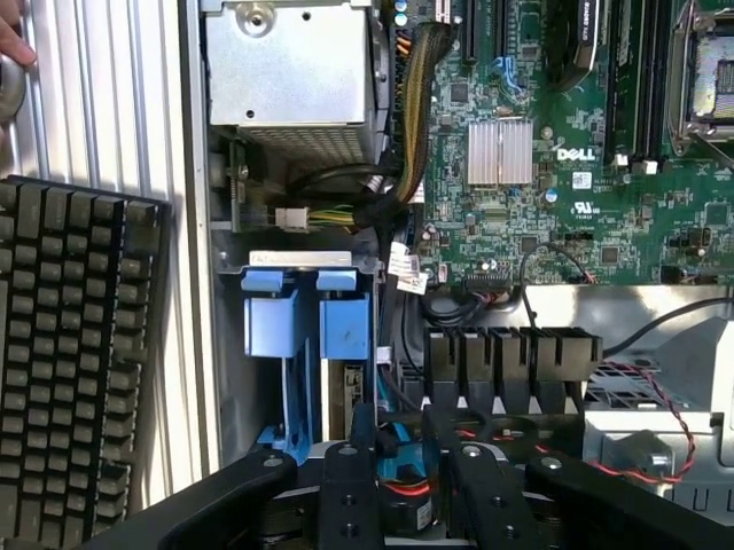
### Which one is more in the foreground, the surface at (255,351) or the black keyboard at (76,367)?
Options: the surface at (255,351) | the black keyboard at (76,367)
the surface at (255,351)

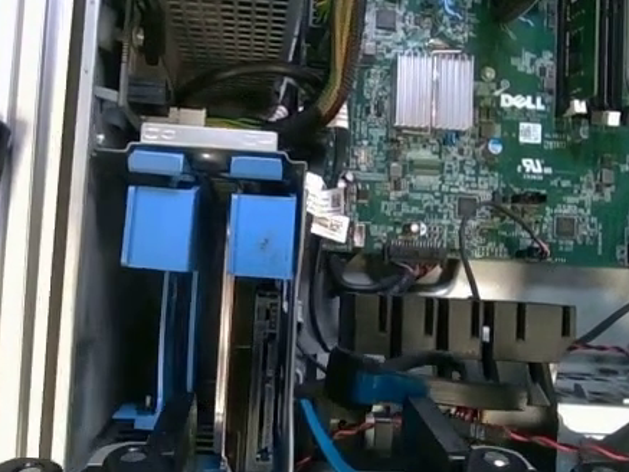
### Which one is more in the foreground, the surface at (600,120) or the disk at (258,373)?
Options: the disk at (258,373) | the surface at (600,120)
the disk at (258,373)

